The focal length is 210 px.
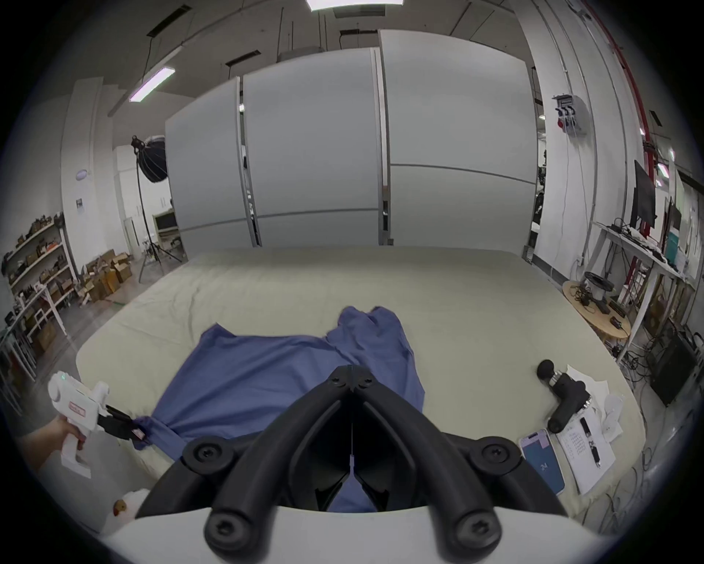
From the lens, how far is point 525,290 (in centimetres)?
61.3

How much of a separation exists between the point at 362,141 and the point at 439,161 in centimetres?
52.4

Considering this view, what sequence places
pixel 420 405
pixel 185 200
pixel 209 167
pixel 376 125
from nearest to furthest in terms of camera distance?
pixel 420 405
pixel 376 125
pixel 209 167
pixel 185 200

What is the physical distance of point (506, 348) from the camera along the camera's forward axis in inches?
16.14

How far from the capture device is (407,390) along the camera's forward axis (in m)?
0.343

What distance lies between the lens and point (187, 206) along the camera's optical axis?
1474 mm

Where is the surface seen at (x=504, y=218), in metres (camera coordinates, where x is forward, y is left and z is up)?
(1.247, -1.143, 0.481)

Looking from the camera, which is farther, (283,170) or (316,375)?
(283,170)

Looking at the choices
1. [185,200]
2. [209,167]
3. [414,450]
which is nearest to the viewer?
[414,450]

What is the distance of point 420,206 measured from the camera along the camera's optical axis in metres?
1.303

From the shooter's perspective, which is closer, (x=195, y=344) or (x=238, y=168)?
(x=195, y=344)

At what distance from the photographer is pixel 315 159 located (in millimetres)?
1244

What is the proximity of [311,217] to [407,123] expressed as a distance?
92.7cm

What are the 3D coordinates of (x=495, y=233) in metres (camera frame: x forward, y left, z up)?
(1.312, -1.088, 0.372)

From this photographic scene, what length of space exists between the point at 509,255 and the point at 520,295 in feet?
1.468

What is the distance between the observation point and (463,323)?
50.7 cm

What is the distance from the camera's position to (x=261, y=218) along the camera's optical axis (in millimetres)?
1483

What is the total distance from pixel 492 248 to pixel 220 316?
175.0 centimetres

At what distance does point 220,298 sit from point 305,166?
1.059 meters

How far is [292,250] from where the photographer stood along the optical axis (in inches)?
42.12

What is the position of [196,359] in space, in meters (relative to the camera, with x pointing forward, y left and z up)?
(0.413, 0.396, -0.197)

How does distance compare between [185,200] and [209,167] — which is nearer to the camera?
[209,167]

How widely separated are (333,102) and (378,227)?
94.3cm
